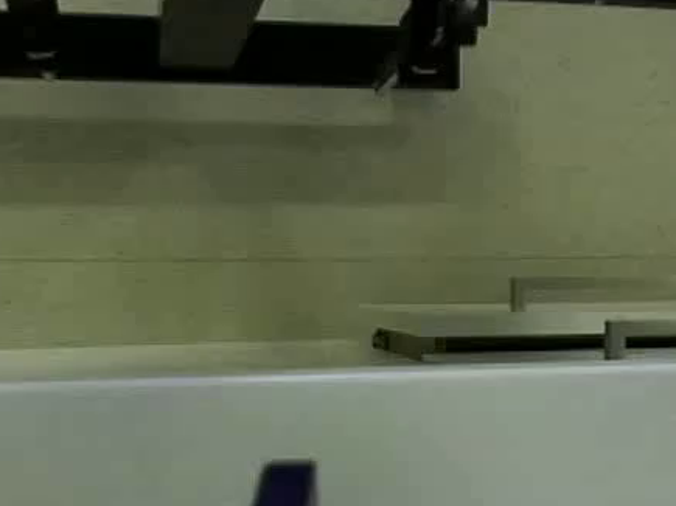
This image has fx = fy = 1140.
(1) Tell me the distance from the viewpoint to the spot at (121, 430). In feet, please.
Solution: 1.8
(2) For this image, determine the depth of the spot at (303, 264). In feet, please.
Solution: 4.8
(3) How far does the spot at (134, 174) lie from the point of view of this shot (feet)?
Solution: 4.6
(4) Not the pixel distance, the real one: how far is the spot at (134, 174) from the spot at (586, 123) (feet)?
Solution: 2.0
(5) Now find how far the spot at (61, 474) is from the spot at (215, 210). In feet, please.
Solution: 3.0
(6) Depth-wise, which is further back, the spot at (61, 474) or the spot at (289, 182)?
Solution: spot at (289, 182)
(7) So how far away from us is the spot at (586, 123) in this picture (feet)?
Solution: 5.1
